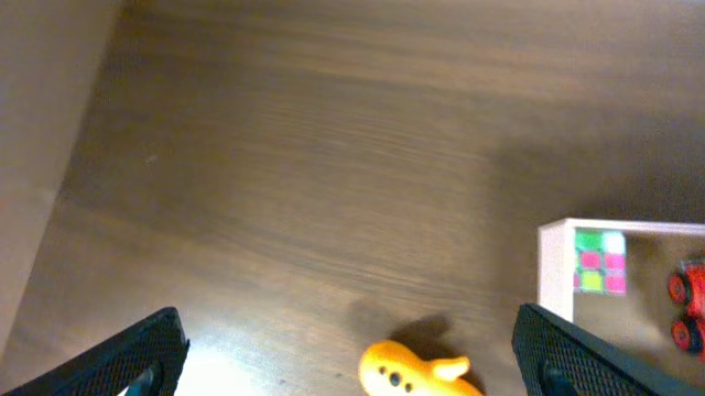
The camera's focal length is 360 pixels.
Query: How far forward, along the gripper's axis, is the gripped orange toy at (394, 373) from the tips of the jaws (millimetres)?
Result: approx. 169mm
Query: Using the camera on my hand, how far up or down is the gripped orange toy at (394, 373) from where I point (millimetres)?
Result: down 237mm
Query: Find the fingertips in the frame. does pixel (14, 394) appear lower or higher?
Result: lower
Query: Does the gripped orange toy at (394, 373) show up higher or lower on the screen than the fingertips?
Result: lower
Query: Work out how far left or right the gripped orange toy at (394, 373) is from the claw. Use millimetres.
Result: right 41mm
